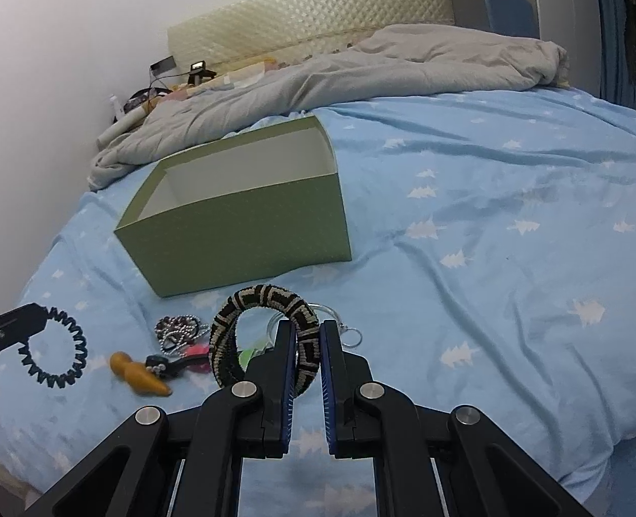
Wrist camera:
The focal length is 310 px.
Operator: Measure the spot at <379, 54> to the spot at <249, 181>, straight line.
(A) 95cm (B) 45cm
Robot: A
Operator: I need to know: is the spot at <435, 375> nearer the camera than the spot at <254, 262> is?
(A) Yes (B) No
Robot: A
Operator: Of the spot at <379, 54> and the spot at <172, 360>, which one is farther from the camera?
(A) the spot at <379, 54> (B) the spot at <172, 360>
Robot: A
Operator: Measure the spot at <332, 201> to the spot at <254, 262>, straight line.
(A) 1cm (B) 2cm (C) 5cm (D) 10cm
Robot: D
Operator: What's the z-distance of the spot at <375, 163> from the camera?
(A) 46cm (B) 100cm
Robot: A
Operator: Distance of the spot at <249, 181> from the lens?
(A) 44cm (B) 29cm (C) 65cm (D) 20cm
Robot: A
Operator: Any idea how far the spot at <172, 360> is from the spot at <375, 163>?
(A) 5cm (B) 20cm (C) 39cm (D) 10cm
Robot: C
Operator: Could you estimate how far the spot at <332, 201> is from the camera?
(A) 16cm (B) 28cm
Robot: B
